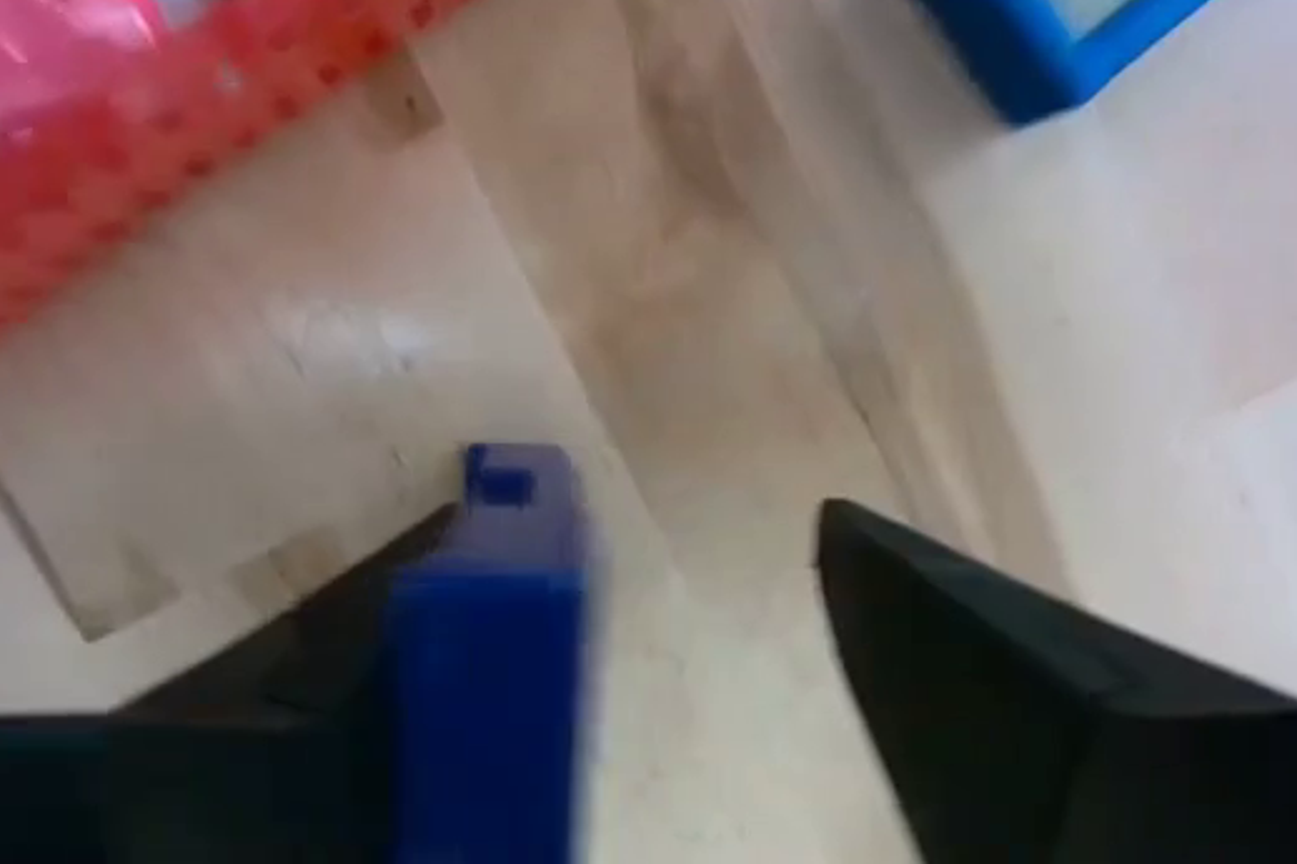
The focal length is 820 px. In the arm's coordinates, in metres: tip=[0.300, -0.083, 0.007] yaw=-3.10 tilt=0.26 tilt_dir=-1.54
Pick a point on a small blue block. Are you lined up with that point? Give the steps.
Small blue block: pixel (502, 624)
Going straight down, the gripper lands at: (650, 510)
Error right in the image ≈ -0.018 m
Error up in the image ≈ 0.007 m (measured in the arm's xy plane; from this camera angle, the point appears below the landing spot)
Image right, in the arm's axes = (cos(yaw), sin(yaw)) = (cos(-3.10), sin(-3.10)) = (-0.999, -0.042)
Image up, in the arm's axes = (-sin(yaw), cos(yaw)) = (0.042, -0.999)
Move = error right × image right + error up × image up = -0.018 × (-0.999, -0.042) + 0.007 × (0.042, -0.999) = (0.018, -0.006) m
Goal = tip + move = (0.300, -0.083) + (0.018, -0.006) = (0.318, -0.089) m
Distance to move = √(0.018² + (-0.006)²) = 0.019 m
Lined up (within 0.02 m)? 0.019 < 0.02, so yes
